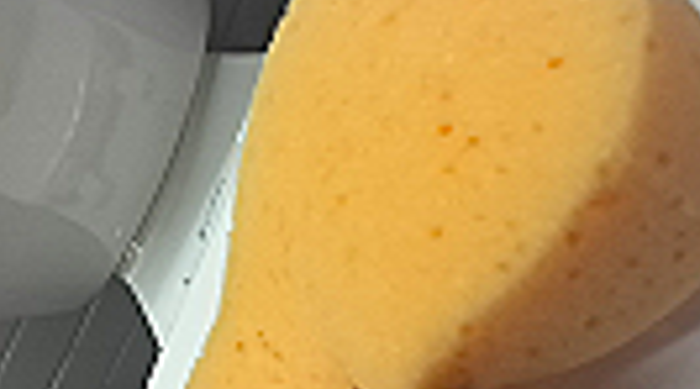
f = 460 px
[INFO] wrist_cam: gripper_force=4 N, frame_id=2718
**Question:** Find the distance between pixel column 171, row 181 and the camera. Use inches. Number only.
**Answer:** 14.4

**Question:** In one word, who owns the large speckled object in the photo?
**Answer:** Unknown

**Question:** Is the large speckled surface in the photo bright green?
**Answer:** No, the large speckled surface is not bright green.

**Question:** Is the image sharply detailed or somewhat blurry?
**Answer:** The image is somewhat blurry and lacks fine detail.

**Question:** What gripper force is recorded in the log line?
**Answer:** 4 N

